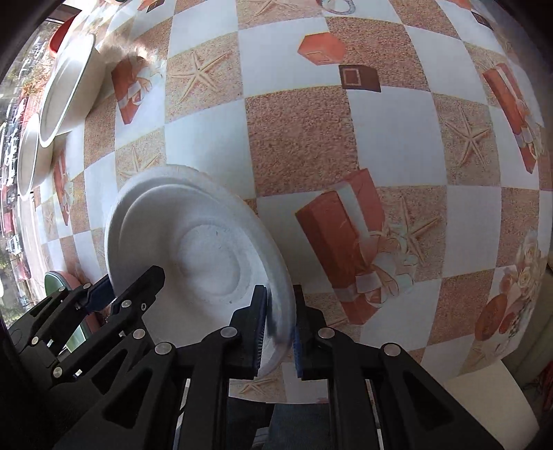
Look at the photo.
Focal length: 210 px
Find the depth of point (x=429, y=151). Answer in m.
0.114 m

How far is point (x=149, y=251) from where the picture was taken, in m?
0.145 m

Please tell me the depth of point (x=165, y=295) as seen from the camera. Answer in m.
0.148 m

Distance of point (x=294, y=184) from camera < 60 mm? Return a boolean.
false

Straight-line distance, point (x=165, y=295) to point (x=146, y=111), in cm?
16.1 cm

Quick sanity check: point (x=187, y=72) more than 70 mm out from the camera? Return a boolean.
true

